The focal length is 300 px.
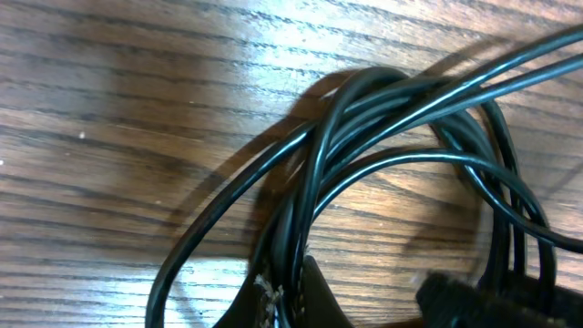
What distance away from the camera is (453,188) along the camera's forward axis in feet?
0.389

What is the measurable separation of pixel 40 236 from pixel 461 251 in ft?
0.505

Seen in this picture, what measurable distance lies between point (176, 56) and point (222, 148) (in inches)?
1.09

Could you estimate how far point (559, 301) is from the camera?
0.354 feet

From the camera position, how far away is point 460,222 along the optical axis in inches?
4.93

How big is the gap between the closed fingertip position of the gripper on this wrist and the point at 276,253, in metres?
0.010

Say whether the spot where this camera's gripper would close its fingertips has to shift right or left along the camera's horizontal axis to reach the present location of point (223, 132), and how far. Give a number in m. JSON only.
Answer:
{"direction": "left", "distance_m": 0.019}

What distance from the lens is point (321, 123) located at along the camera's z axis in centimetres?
8.4

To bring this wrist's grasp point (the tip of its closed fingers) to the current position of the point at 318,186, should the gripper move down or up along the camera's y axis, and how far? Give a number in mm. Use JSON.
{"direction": "up", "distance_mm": 27}

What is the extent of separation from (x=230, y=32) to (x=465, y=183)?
10.5cm

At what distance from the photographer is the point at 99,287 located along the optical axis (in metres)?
0.089

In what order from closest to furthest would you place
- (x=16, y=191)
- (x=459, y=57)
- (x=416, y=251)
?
1. (x=16, y=191)
2. (x=459, y=57)
3. (x=416, y=251)

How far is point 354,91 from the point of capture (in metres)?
0.087

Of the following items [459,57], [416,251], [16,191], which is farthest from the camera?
[416,251]

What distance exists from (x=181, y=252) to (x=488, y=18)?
0.128 meters

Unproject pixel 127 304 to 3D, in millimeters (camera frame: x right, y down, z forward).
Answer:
(-53, 44, 93)

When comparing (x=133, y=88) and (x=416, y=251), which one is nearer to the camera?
(x=133, y=88)

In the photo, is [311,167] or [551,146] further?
[551,146]

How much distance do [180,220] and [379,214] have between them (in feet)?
0.230

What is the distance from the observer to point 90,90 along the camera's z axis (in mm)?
74

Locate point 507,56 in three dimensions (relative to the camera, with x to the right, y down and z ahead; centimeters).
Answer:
(7.8, -3.9, 10.6)

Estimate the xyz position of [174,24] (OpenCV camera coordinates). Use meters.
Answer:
(-0.030, -0.036, 0.075)

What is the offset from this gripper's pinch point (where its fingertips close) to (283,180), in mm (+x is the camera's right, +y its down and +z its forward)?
(-2, -28, 1)

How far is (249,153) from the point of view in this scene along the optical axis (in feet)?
0.297

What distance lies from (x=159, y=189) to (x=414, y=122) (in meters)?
0.081

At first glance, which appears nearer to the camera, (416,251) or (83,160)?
(83,160)

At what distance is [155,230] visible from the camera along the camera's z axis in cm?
8.9
